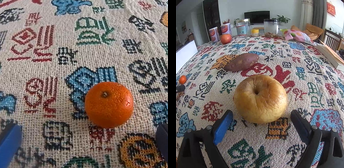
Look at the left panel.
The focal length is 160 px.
### width check, the small orange @ (109, 104) vs 8 centimetres: is it wider
True or false?
false

